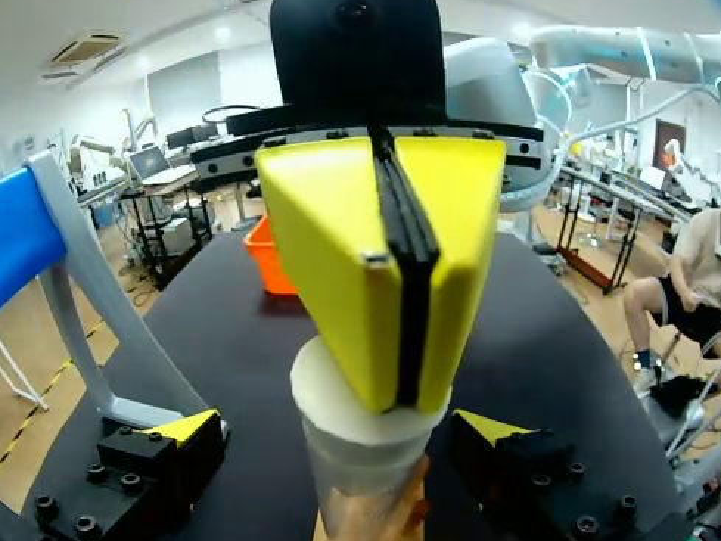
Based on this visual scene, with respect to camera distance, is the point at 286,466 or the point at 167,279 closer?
the point at 286,466

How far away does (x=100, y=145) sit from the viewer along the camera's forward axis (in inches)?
67.34

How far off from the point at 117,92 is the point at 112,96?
0.152m

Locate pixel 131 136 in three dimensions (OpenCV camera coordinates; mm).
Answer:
(-2038, -1309, 2112)

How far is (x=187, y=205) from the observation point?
224.9 centimetres

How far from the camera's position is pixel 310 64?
10.2 centimetres

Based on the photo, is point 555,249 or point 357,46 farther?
point 555,249

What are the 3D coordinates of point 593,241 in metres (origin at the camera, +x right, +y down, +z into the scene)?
(2.520, -0.384, 2.685)

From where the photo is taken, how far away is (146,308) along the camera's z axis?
5.568ft

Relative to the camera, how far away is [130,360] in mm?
315

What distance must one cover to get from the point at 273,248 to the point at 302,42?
320 millimetres

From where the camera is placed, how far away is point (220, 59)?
4.109m

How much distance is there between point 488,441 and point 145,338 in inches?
8.50

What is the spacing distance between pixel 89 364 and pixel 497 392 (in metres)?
0.412

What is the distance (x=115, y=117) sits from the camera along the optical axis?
3.737 metres

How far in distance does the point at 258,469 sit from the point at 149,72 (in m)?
6.707

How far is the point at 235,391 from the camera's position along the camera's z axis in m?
0.289

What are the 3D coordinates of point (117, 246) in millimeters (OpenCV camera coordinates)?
(-2703, -341, 2732)

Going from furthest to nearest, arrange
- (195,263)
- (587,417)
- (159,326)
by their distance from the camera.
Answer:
(195,263)
(159,326)
(587,417)

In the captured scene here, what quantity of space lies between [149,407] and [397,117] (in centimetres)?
32.8

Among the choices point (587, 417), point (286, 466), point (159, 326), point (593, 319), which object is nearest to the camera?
point (286, 466)

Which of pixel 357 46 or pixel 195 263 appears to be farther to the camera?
pixel 195 263

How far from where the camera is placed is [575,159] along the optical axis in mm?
3454
